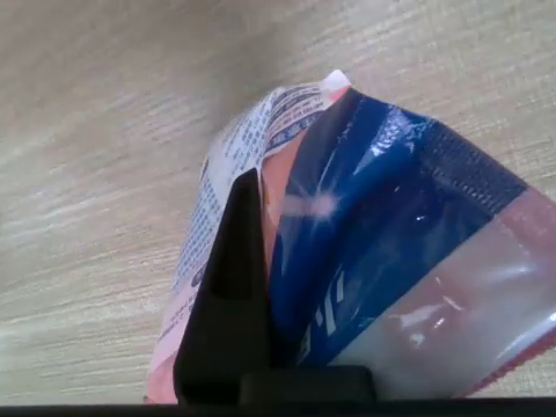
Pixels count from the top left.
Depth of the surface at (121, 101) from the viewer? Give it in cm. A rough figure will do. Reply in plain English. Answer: The estimated depth of the surface at (121, 101) from the camera is 23 centimeters.
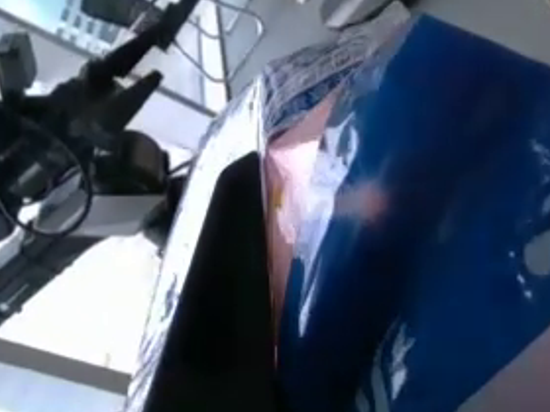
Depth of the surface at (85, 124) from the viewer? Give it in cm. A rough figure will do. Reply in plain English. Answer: The estimated depth of the surface at (85, 124) from the camera is 63 centimeters.
